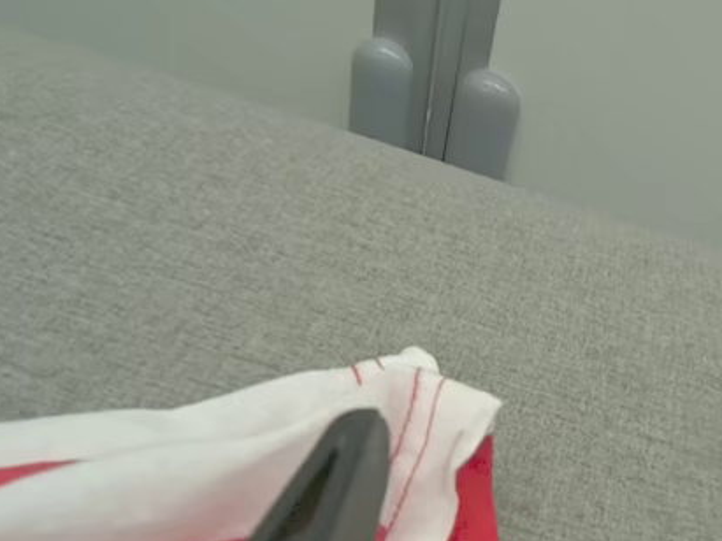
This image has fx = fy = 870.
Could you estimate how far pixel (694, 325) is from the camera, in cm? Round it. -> 22
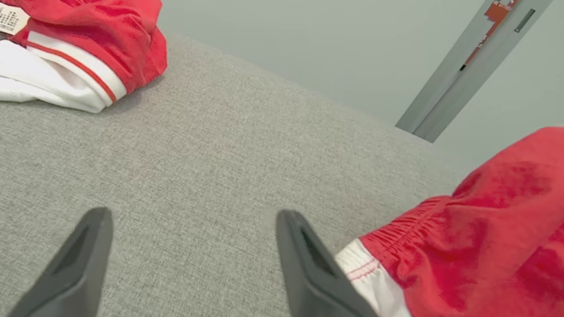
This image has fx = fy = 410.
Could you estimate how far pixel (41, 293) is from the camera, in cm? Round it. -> 7
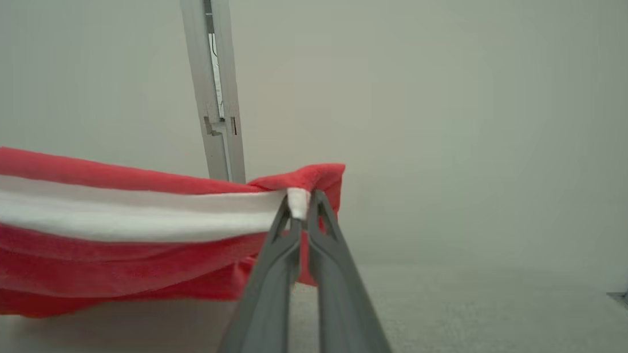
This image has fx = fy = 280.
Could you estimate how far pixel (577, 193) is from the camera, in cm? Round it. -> 60
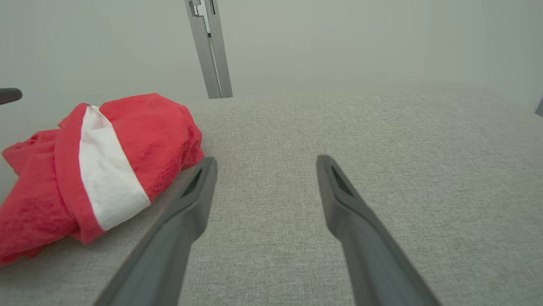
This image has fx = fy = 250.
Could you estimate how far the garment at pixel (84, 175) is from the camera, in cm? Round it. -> 19
